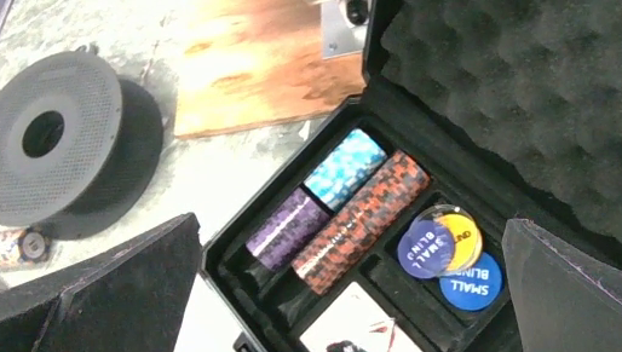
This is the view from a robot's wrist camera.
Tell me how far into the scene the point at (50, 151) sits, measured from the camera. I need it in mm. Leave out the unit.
576

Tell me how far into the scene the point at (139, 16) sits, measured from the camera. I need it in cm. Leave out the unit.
68.9

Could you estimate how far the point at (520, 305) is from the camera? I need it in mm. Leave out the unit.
128

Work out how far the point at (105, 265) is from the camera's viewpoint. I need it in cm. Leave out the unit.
10.8

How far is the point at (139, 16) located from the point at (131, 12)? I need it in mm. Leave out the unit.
17

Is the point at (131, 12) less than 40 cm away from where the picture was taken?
No.

